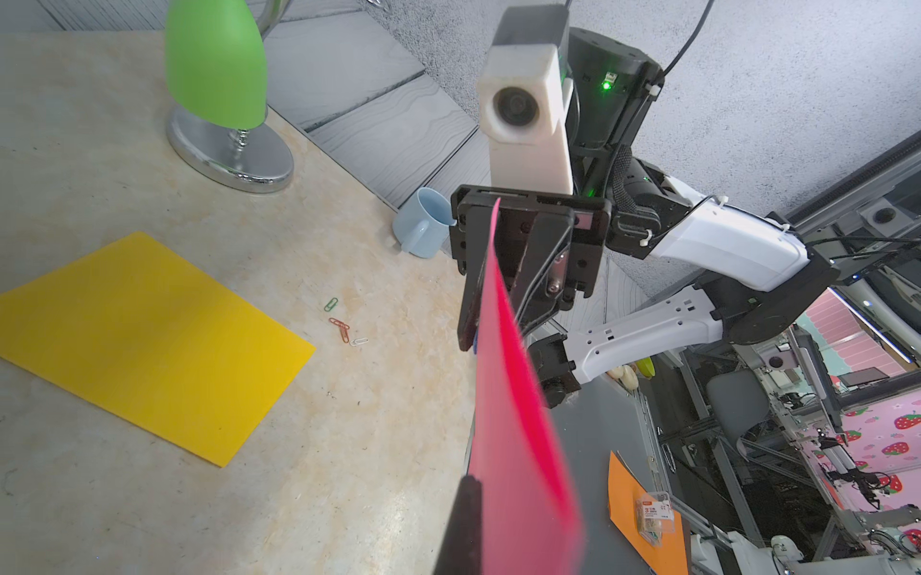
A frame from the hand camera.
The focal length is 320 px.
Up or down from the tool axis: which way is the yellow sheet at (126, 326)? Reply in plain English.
Move the gripper down.

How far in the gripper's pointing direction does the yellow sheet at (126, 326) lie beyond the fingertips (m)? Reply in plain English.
0.189 m.

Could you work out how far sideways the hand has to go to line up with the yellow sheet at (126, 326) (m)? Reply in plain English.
0.312 m left, more or less.

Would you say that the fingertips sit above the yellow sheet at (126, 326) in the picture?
No.

